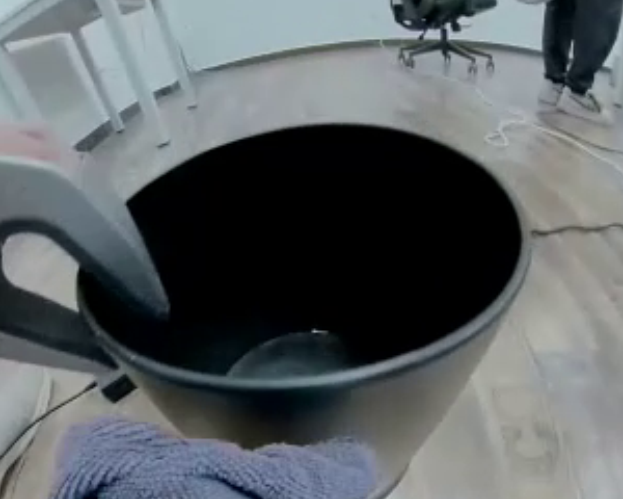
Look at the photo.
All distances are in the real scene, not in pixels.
Pixel column 42, row 456 and pixel column 420, row 360 sit about 0.463 m from each other.
Pixel column 422, row 489 and pixel column 92, row 383 sit about 0.439 m from each other.
Pixel column 94, row 290 and pixel column 19, row 211 sit about 0.052 m from each other.
The distance between the lens and pixel column 422, row 489 is 0.241 m.
From the lens, pixel column 19, row 211 is about 0.090 m away.
